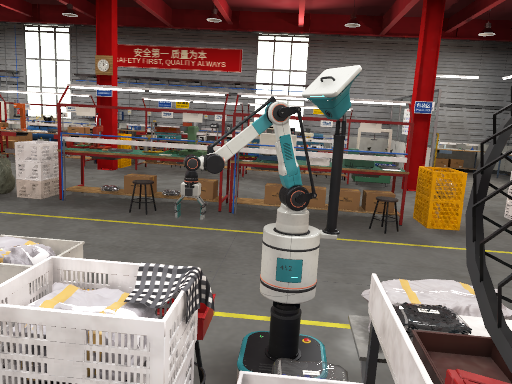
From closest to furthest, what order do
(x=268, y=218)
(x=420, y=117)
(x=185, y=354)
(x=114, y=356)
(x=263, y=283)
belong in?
(x=114, y=356)
(x=185, y=354)
(x=263, y=283)
(x=268, y=218)
(x=420, y=117)

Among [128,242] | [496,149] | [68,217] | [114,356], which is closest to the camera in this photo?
[496,149]

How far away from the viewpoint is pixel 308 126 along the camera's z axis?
48.611ft

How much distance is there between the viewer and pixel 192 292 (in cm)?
141.7

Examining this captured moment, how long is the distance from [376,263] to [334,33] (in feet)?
37.118

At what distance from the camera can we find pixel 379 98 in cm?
1439.6

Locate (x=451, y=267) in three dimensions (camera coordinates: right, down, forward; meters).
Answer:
(2.066, 0.798, 4.398)

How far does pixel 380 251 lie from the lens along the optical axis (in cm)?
481.8

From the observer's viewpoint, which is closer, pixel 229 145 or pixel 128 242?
pixel 229 145

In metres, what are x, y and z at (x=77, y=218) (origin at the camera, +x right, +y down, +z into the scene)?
(-2.365, 0.351, 5.515)

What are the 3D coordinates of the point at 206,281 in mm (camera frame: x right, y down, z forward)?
(-186, 336, 1564)

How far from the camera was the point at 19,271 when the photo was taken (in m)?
1.627

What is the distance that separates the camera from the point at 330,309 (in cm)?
324.6

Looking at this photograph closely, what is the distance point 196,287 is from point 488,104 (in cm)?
1535.4

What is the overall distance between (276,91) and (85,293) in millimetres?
13927

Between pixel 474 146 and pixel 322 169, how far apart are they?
418.30 inches

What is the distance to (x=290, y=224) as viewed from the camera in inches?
78.92

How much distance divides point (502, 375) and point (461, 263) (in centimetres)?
365.7

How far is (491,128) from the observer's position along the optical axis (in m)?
14.215

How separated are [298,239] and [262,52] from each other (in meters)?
13.607

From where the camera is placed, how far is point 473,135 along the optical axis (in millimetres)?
14334

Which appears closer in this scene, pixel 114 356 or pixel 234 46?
pixel 114 356

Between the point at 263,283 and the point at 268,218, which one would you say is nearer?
the point at 263,283
